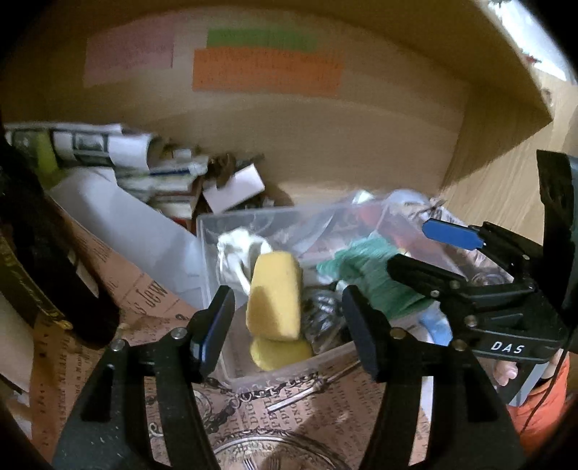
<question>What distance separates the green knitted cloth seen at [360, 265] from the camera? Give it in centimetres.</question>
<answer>~18.2 centimetres.</answer>
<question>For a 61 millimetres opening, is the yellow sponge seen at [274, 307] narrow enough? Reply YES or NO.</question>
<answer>YES.</answer>
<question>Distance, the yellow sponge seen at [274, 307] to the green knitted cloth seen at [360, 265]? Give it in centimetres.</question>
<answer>~8.6 centimetres.</answer>
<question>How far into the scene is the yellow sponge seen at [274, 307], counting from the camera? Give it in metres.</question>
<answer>~0.136 metres.</answer>
